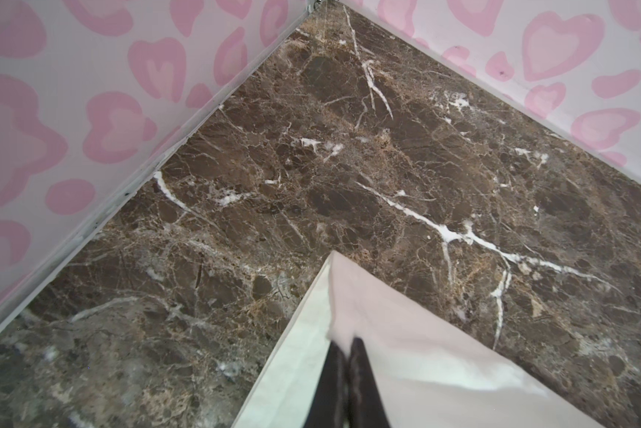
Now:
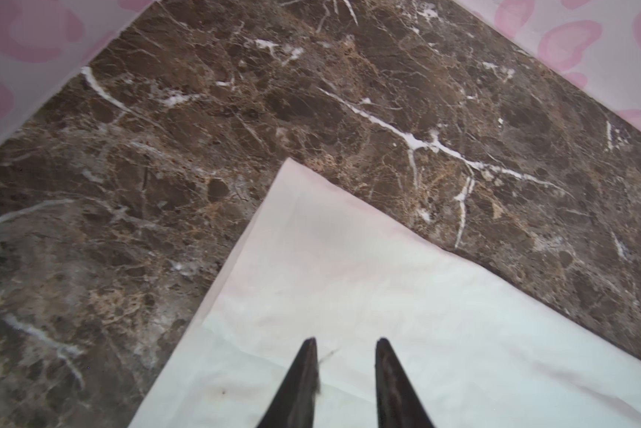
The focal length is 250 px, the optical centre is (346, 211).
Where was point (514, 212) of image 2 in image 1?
[556, 309]
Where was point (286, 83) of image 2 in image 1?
[327, 179]
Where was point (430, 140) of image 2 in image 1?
[464, 231]
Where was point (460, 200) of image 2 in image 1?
[497, 296]
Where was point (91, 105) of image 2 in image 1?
[159, 206]
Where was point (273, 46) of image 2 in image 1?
[316, 144]
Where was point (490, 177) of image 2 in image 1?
[528, 271]
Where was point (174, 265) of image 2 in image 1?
[219, 365]
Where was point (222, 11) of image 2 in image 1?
[273, 113]
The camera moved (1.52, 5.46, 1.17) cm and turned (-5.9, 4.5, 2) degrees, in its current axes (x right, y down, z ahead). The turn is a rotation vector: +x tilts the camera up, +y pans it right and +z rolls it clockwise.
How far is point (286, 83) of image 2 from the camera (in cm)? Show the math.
Match in image 1: (327, 179)
Lens distortion: small, but non-square pixels can throw off triangulation
Depth: about 22.5 cm
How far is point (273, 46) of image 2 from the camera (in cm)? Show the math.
Match in image 1: (316, 144)
Lens distortion: small, but non-square pixels can throw off triangulation
Depth: about 23.1 cm
